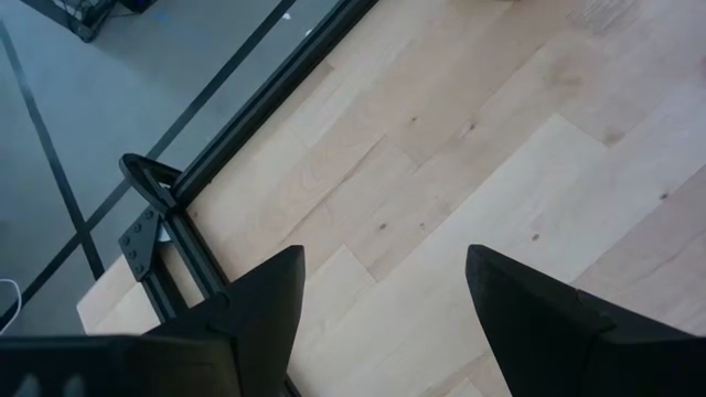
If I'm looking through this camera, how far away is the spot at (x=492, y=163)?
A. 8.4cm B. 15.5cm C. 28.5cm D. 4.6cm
C

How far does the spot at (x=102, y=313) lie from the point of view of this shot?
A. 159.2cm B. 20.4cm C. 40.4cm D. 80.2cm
C

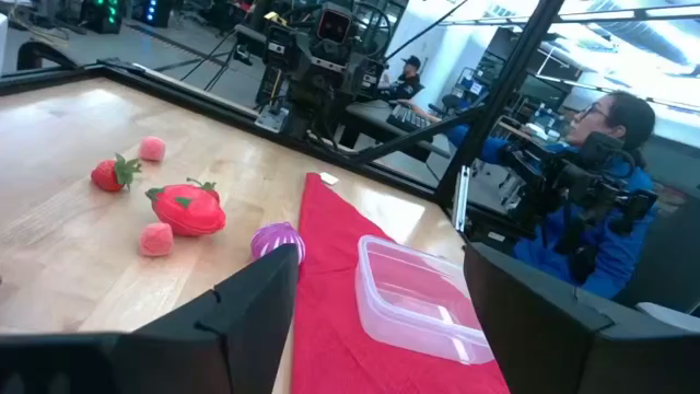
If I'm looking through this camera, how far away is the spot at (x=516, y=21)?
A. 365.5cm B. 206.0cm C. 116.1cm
A

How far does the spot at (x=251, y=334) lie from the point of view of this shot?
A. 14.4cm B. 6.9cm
B

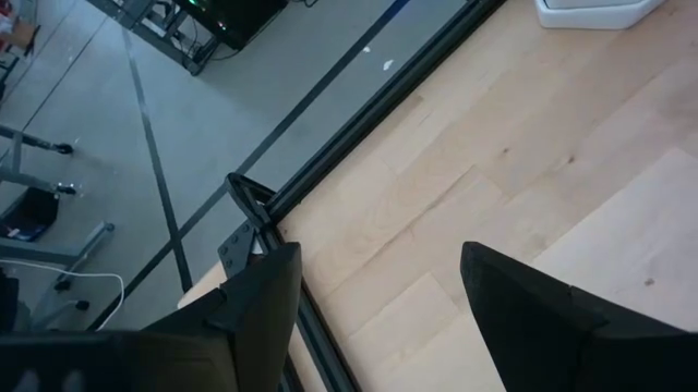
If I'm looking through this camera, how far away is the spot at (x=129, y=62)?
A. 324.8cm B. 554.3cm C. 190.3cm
A

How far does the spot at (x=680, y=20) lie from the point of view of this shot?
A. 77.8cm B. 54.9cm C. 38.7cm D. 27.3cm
D

